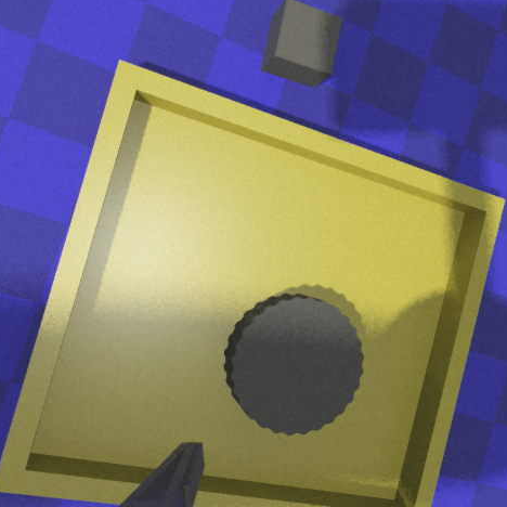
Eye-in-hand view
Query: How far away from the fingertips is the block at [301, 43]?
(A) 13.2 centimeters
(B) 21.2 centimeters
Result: A
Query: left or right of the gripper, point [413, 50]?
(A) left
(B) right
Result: B
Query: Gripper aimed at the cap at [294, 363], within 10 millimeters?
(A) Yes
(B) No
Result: B
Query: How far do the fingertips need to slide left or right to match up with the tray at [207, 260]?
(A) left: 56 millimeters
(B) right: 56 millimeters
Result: A
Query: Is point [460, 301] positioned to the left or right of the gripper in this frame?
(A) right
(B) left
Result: A
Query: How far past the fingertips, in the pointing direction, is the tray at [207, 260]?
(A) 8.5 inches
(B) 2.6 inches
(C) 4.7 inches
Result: B
